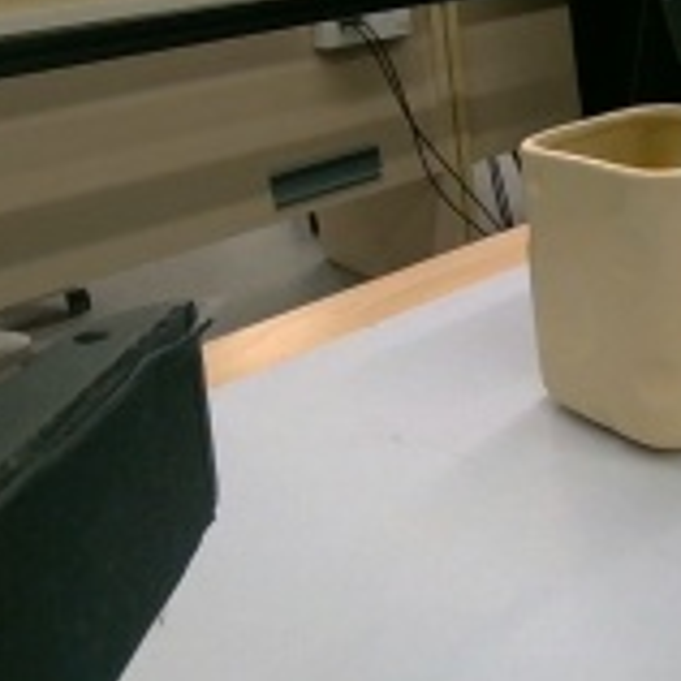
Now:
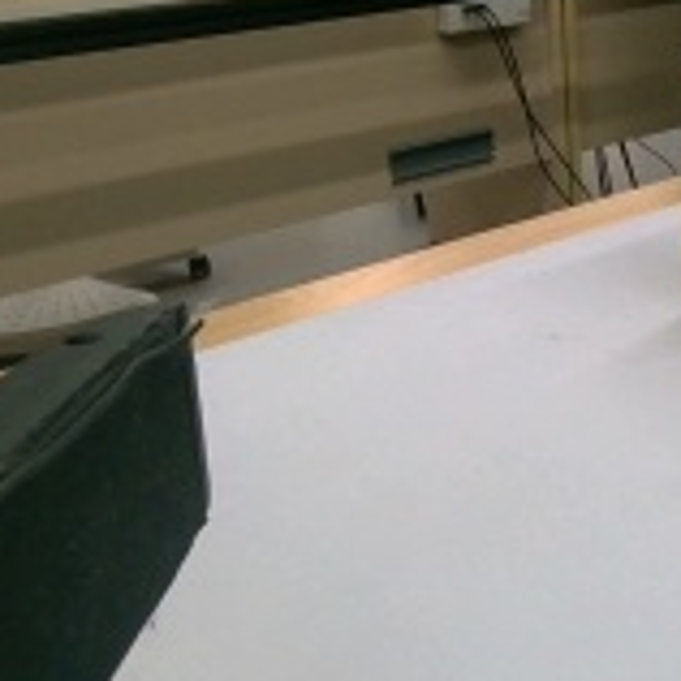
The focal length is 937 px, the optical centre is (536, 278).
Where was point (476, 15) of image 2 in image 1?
[352, 29]
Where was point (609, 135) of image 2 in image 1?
[501, 145]
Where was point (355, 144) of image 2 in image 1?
[233, 169]
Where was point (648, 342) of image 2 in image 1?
[499, 440]
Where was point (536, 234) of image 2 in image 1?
[395, 293]
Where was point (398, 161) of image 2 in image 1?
[280, 184]
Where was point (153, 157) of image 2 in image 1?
[7, 195]
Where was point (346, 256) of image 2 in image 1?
[238, 280]
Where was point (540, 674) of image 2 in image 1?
out of view
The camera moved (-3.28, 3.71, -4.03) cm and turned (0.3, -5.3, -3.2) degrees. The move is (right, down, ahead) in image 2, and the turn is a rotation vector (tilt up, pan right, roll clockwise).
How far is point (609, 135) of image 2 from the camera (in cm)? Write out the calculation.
Same point in image 1: (501, 145)
Lens distortion: small
Corrected for the turn = (501, 145) rotated by (-0.3, 5.3, 3.2) degrees = (595, 151)
Parallax in y = 151 - 135 = 16 px
Pixels from centre = 151 - 278 = -127 px
Depth = (focal length * move down - pixels from centre * move ahead) / parallax = (937 * 3.71 - (-127) * (-4.03)) / 16 = (3476.27 - 511.81) / 16 = 2964.46 / 16 = 185.3 cm
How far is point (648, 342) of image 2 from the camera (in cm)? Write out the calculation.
Same point in image 1: (499, 440)
Lens distortion: small
Corrected for the turn = (499, 440) rotated by (-0.3, 5.3, 3.2) degrees = (577, 445)
Parallax in y = 445 - 342 = 103 px
Pixels from centre = 445 - 278 = 167 px
Depth = (focal length * move down - pixels from centre * move ahead) / parallax = (937 * 3.71 - 167 * (-4.03)) / 103 = (3476.27 - (-673.01)) / 103 = 4149.28 / 103 = 40.3 cm
